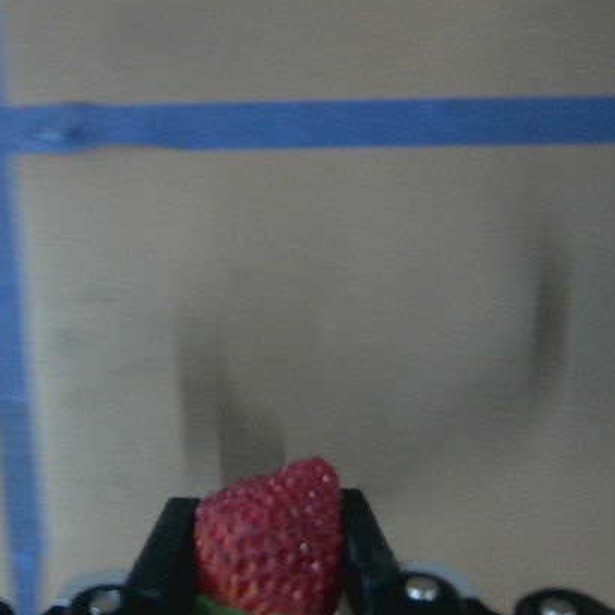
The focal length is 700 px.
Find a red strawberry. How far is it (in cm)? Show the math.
Location: (269, 530)
Edges: (195, 550), (338, 550)
Span in the image = 338 - 195 = 143 px
Actual span: about 2.7 cm
Depth = focal length * actual span / span in the image = 700 * 2.7 / 143 = 13.2 cm
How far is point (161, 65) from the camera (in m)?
0.150
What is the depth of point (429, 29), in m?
0.147
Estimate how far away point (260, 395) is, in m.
0.164
